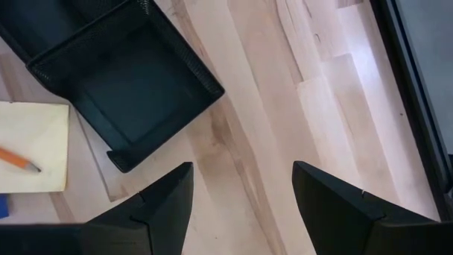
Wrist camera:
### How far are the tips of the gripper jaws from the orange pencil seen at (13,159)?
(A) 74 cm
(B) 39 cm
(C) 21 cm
C

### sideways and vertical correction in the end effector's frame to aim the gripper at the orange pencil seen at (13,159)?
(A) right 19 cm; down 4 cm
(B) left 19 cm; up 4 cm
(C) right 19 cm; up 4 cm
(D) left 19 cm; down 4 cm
D

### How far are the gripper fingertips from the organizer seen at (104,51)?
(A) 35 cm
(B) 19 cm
B

